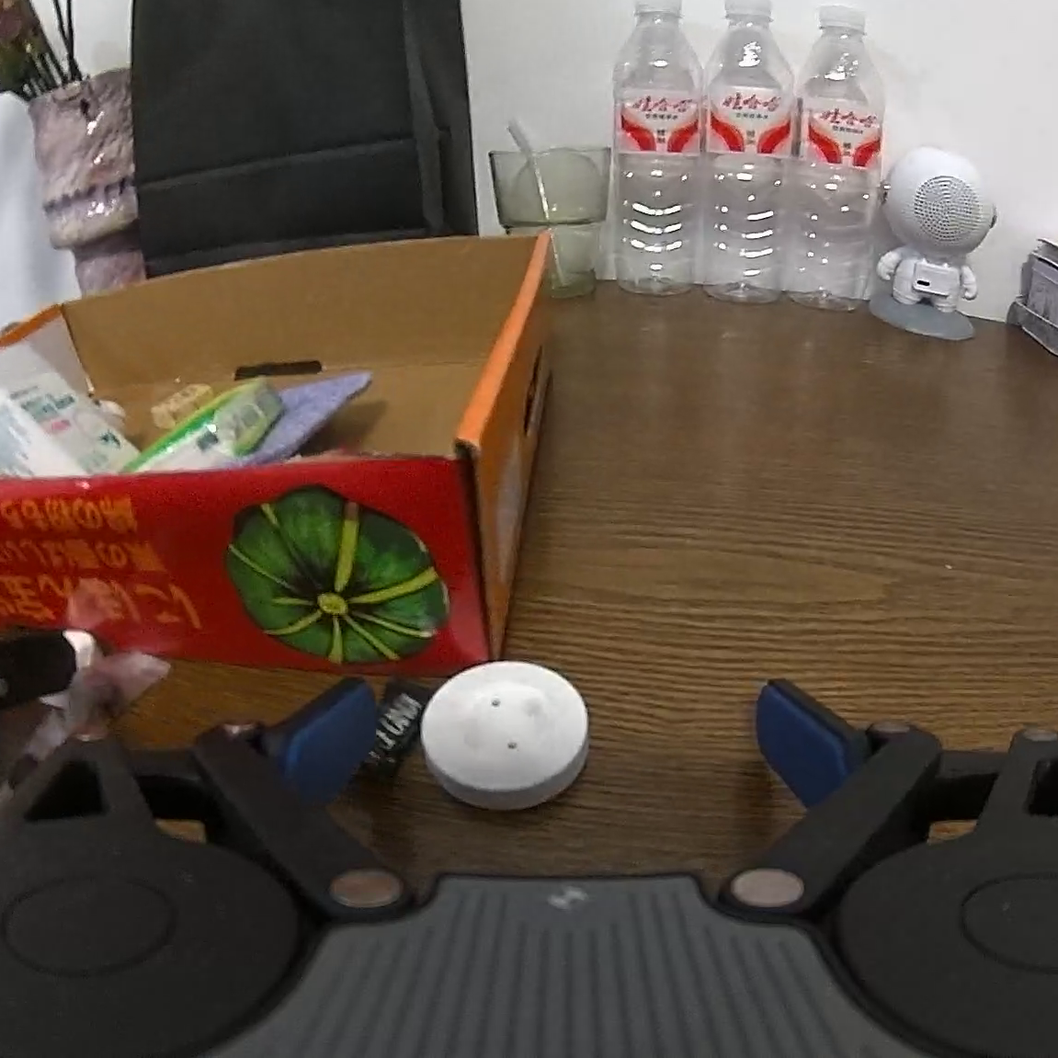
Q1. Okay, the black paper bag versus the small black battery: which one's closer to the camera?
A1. The small black battery.

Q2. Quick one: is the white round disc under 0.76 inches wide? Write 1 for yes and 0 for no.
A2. 0

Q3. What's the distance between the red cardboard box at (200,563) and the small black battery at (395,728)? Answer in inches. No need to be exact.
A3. 3 inches.

